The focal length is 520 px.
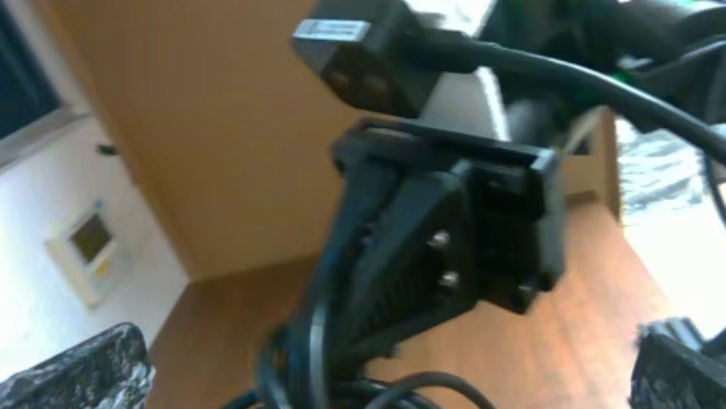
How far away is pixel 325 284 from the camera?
18.0 centimetres

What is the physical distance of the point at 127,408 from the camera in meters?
0.095

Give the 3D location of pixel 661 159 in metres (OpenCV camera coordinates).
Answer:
(1.150, -0.172, 1.886)

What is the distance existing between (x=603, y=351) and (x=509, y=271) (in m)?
0.480

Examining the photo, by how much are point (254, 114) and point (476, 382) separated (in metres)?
0.570

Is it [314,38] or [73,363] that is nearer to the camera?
[73,363]

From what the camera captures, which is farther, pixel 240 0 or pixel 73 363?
pixel 240 0

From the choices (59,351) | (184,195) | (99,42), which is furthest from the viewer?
(184,195)

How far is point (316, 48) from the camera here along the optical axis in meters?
0.176

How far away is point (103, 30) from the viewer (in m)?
0.859

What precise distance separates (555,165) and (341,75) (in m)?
0.087

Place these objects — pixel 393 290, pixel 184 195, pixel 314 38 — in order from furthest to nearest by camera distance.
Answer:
pixel 184 195, pixel 393 290, pixel 314 38

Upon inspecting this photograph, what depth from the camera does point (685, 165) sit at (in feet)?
6.188

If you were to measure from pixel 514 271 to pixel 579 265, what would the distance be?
59.8cm

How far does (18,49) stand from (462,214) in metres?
0.925

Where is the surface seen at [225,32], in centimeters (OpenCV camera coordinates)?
(-22.2, -28.1, 84.3)

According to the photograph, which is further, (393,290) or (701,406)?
(393,290)

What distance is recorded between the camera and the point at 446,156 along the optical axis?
0.202 metres

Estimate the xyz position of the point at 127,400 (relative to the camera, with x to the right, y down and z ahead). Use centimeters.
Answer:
(-4.1, 3.4, 9.5)

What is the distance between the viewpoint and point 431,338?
0.718 m

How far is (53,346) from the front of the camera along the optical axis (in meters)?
0.733

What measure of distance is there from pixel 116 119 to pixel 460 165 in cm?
88.7

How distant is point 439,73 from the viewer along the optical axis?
180mm
